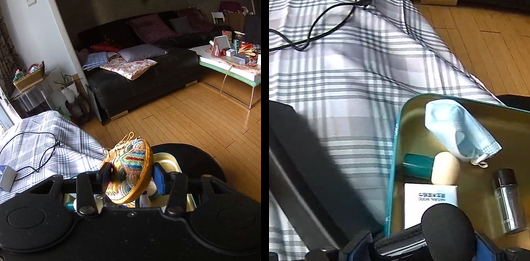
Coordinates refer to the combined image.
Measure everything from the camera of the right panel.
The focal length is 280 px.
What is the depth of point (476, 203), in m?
0.30
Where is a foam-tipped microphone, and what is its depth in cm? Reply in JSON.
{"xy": [448, 242], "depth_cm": 12.8}
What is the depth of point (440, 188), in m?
0.26
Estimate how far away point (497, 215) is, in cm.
29.5
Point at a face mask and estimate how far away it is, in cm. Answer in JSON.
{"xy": [457, 130], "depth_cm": 26.0}
